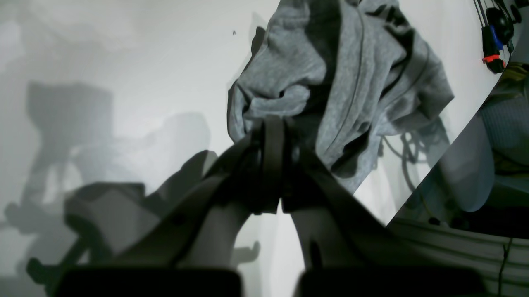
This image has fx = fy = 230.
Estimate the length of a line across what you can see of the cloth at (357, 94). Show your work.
Actual span ≈ 21.6 cm
Endpoints: (263, 42), (418, 128)
Span in pixels = √((418 - 263)² + (128 - 42)²) = 177 px
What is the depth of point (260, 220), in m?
0.226
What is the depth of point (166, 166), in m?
0.188
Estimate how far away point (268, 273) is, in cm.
22.7
